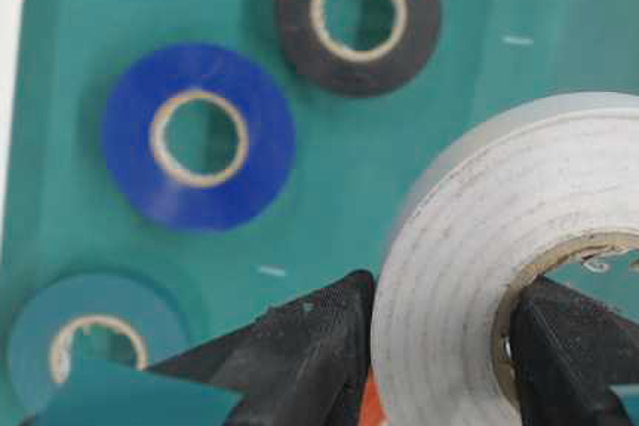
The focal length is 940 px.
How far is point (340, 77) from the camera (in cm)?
38.8
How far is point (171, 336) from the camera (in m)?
0.40
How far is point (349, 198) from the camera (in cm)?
41.5
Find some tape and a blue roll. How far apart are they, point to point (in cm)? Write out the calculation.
Tape: at (183, 198), depth ≈ 38.9 cm
Blue roll: at (114, 302), depth ≈ 39.3 cm
Gap in the image plane ≈ 5.2 cm
Depth gap = 39.3 − 38.9 = 0.4 cm
Straight-line distance = √(gap in the image plane² + depth gap²) = √(5.2² + 0.4²) = 5.2 cm
